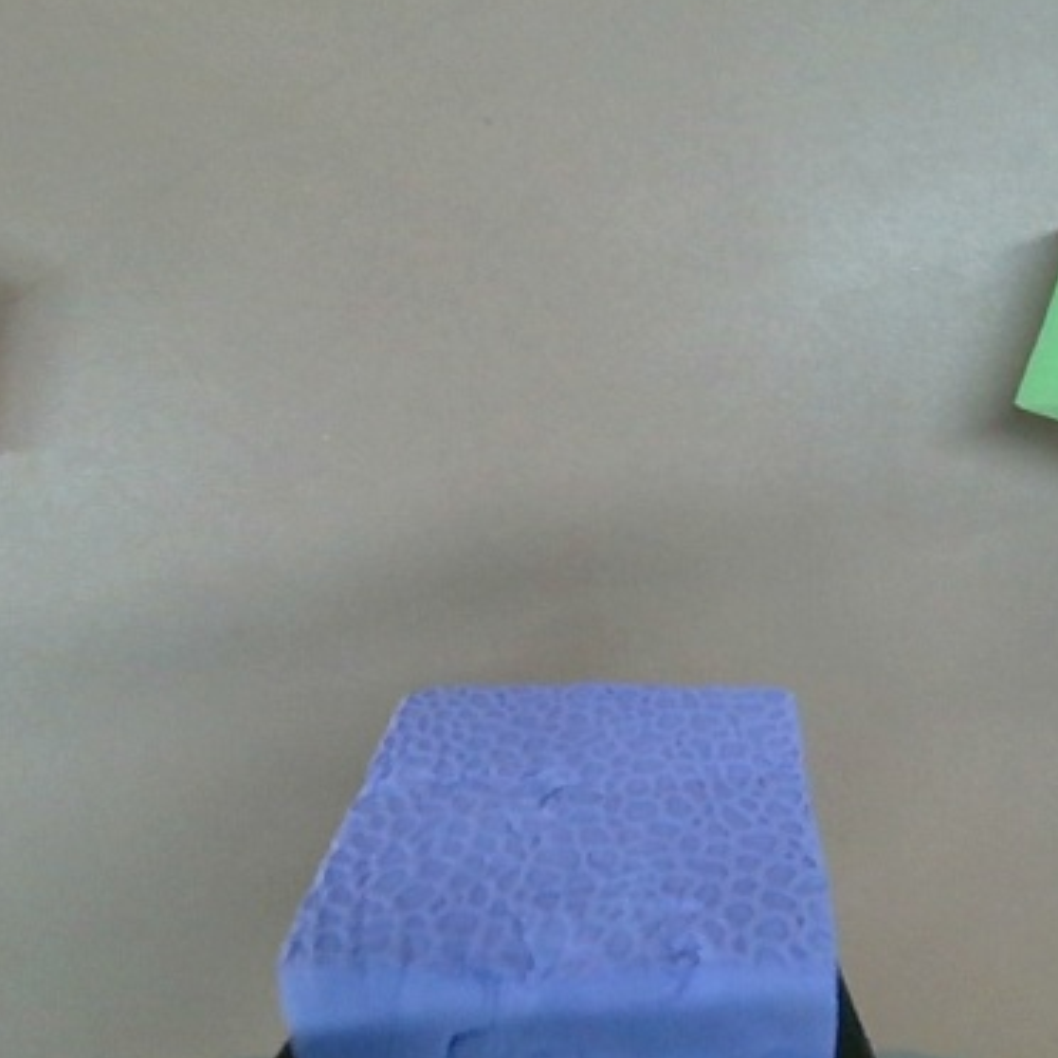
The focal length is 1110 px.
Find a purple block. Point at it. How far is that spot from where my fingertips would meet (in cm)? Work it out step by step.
Where the fingertips would meet: pixel (594, 985), depth ≈ 16.4 cm
Purple block: pixel (561, 951), depth ≈ 11.3 cm
Ahead = object depth − fingertip depth = 11.3 − 16.4 = -5.1 cm
Right of the fingertips ≈ 0.0 cm
Down from the fingertips ≈ -2.2 cm
Straight-line distance = √(ahead² + right² + down²) = √((-5.1)² + 0.0² + (-2.2)²) = 5.6 cm
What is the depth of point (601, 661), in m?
0.367
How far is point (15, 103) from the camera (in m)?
0.351
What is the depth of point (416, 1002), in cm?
11.2
